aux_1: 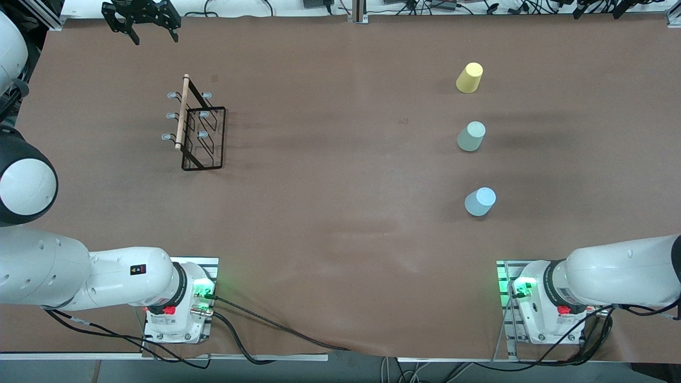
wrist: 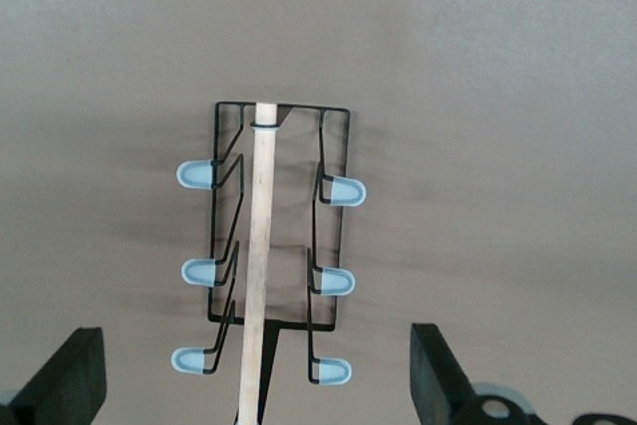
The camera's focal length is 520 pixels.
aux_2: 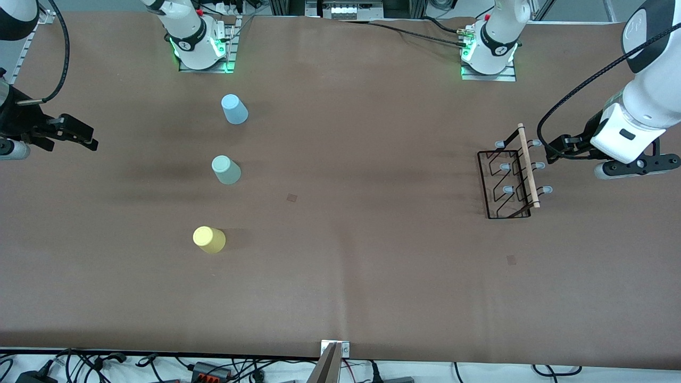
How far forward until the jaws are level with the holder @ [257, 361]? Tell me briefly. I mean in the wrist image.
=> 18 cm along the approach axis.
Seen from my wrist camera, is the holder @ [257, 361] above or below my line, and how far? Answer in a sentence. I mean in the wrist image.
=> Nudge it 11 cm down.
